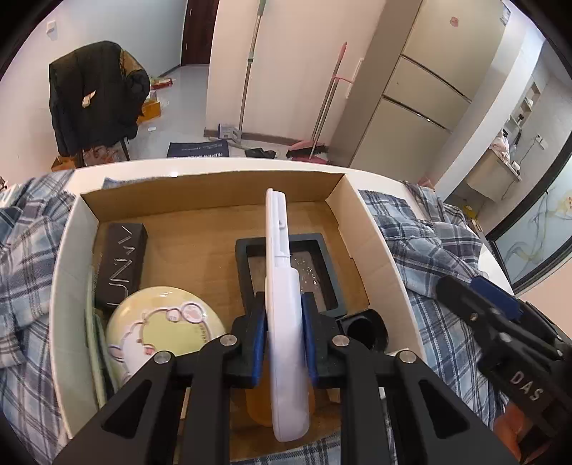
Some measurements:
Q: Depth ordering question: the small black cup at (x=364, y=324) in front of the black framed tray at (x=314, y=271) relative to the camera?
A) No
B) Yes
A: B)
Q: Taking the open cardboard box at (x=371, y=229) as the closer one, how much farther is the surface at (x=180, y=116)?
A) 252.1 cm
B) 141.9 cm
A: B)
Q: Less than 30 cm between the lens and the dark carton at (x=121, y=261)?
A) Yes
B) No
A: A)
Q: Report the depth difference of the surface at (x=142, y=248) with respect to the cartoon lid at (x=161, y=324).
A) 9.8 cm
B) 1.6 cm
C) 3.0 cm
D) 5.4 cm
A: D)
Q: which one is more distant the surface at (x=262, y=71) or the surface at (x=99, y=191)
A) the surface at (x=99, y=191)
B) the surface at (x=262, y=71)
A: B)
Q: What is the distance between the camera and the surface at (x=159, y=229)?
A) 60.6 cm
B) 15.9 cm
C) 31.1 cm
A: B)
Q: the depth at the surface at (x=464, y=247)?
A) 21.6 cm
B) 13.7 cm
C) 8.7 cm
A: A)
